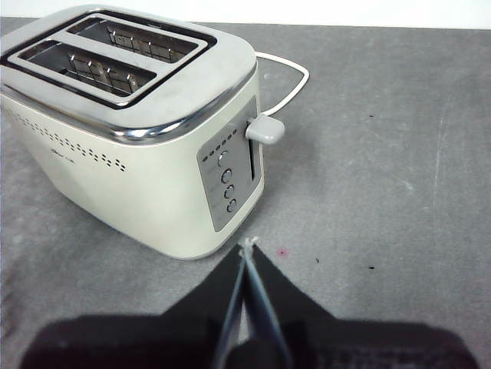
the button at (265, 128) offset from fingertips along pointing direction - 6.9 inches
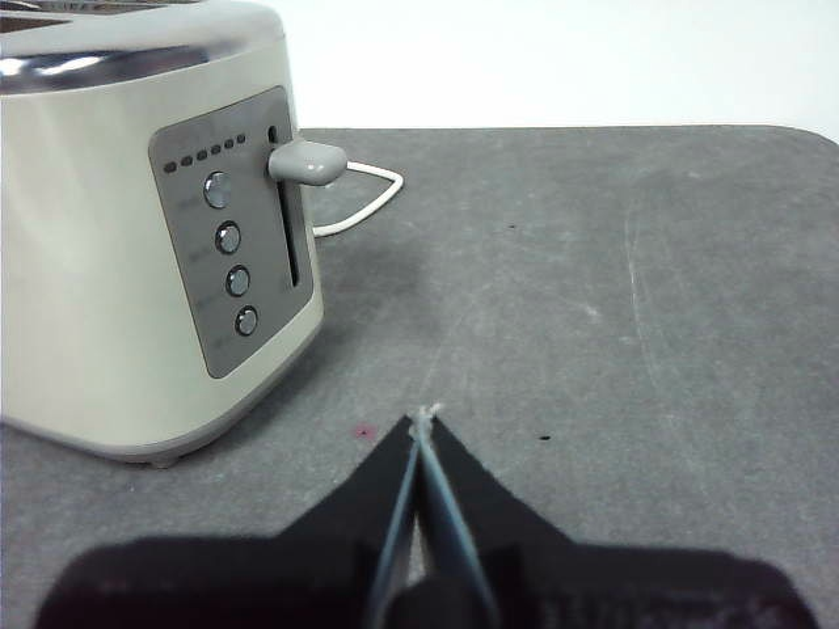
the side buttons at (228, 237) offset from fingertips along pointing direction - 4.9 inches
